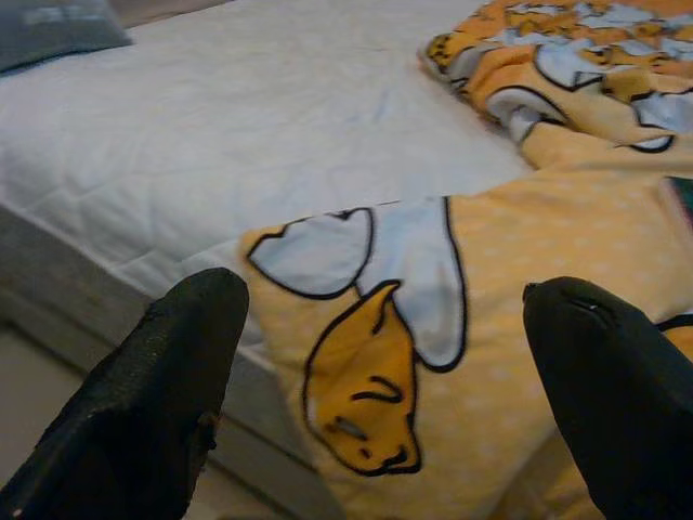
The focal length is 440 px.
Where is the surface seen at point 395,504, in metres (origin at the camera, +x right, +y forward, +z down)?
(0.036, 0.338, 0.186)

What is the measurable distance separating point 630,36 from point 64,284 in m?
1.08

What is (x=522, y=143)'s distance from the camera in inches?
19.50

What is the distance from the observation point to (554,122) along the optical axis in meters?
0.48

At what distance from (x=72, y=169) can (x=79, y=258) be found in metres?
0.12

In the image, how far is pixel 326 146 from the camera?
1.776ft

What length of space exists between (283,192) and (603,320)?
1.371 feet

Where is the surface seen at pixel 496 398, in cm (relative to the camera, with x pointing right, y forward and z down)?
(9.7, 29.3, 9.1)

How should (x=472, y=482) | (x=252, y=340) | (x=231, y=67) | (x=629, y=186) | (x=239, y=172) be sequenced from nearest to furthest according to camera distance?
1. (x=472, y=482)
2. (x=629, y=186)
3. (x=252, y=340)
4. (x=239, y=172)
5. (x=231, y=67)

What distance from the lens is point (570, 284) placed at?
89 mm

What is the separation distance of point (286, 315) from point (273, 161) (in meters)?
0.21

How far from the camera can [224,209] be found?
46.4cm

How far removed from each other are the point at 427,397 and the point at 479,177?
0.25 metres

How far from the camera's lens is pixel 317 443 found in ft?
1.25

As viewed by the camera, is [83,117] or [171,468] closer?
[171,468]

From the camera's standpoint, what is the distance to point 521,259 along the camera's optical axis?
0.34 meters

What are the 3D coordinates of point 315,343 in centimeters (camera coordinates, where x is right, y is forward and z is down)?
(-2.9, 37.3, 7.0)

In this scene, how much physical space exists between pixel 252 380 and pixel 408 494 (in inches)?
8.19

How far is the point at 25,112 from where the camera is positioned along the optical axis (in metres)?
0.68

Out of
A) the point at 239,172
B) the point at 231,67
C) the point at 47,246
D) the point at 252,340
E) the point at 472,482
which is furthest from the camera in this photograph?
the point at 231,67

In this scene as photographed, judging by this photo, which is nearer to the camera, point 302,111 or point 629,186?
point 629,186

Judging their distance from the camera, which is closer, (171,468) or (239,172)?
(171,468)

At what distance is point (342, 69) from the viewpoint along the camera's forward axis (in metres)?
0.76
